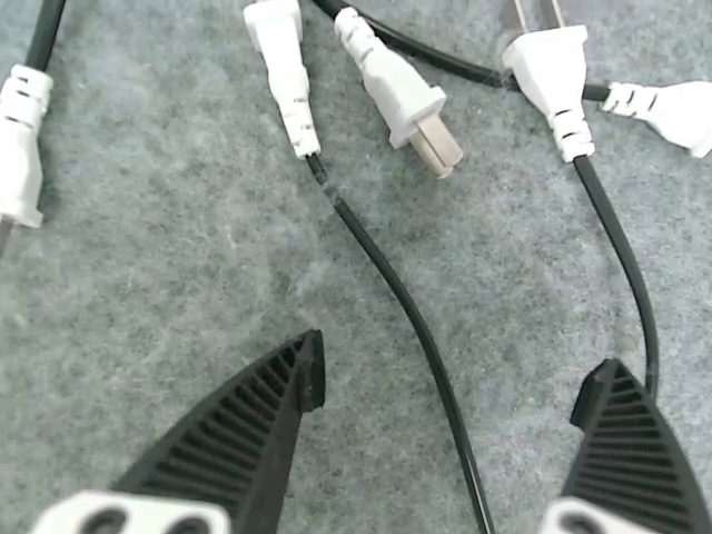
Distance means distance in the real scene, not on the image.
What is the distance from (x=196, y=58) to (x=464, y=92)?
3.07 inches

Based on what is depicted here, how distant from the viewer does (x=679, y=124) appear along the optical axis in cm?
15.8

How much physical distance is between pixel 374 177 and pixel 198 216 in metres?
0.049

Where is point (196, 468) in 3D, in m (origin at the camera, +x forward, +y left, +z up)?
(0.082, 0.028, -0.033)

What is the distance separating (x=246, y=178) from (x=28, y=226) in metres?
0.054

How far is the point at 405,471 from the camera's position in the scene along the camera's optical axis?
0.435 feet

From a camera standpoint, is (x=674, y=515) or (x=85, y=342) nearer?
(x=674, y=515)

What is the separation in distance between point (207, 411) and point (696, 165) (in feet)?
0.546

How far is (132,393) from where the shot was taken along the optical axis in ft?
0.403

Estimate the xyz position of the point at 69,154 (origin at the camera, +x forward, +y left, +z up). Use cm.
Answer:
(12.8, 7.6, 2.9)

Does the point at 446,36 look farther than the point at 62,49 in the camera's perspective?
Yes

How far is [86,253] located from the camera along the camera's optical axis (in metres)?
0.125

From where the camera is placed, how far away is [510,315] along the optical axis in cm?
14.5

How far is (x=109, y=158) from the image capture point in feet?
0.426

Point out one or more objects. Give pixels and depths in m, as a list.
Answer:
- plugs [406,106]: 0.127 m

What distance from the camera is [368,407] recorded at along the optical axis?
133 millimetres

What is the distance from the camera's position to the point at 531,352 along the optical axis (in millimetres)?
144

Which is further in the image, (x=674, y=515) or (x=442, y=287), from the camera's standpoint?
(x=442, y=287)
